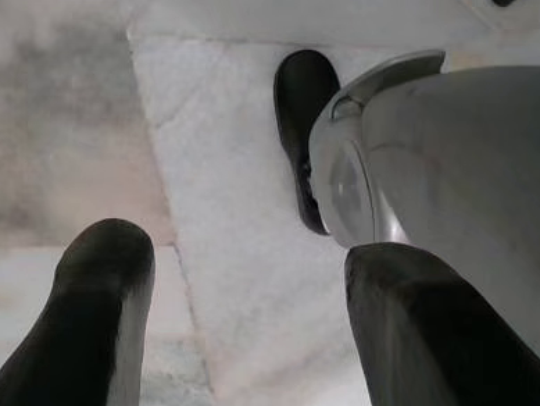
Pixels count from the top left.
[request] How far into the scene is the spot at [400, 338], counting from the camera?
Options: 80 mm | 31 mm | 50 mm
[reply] 80 mm
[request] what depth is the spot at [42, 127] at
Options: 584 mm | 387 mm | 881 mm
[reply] 584 mm
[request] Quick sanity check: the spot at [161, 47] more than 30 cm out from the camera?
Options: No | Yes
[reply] Yes
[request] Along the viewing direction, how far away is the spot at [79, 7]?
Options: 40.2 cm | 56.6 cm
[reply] 56.6 cm
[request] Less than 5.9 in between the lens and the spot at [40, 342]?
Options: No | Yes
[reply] Yes
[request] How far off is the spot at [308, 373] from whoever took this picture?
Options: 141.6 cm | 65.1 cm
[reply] 65.1 cm
